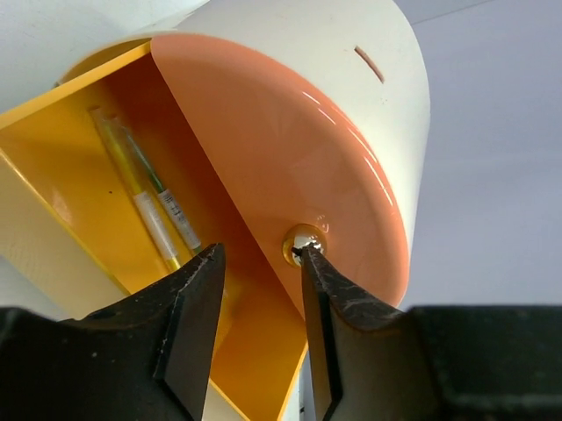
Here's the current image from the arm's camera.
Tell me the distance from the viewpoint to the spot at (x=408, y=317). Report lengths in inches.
1.5 in
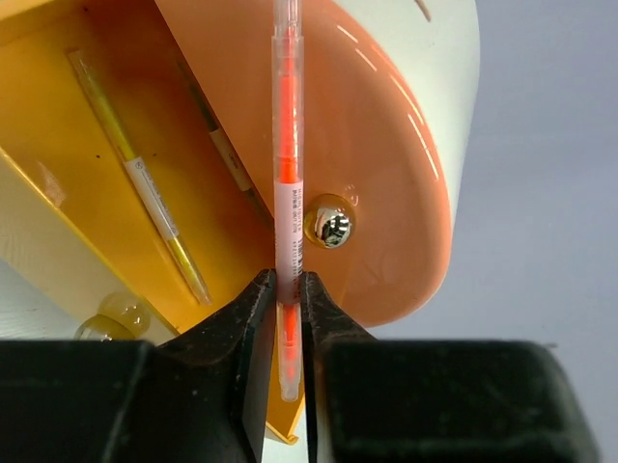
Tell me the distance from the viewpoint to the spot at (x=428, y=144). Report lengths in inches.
5.3 in
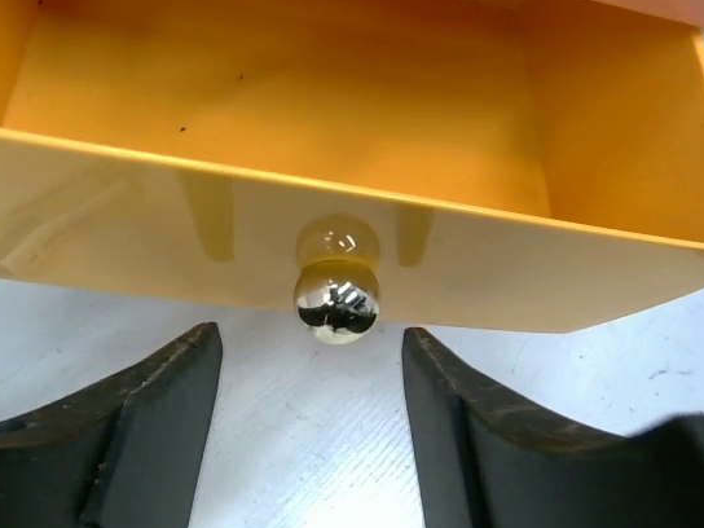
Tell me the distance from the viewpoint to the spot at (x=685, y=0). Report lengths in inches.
6.0 in
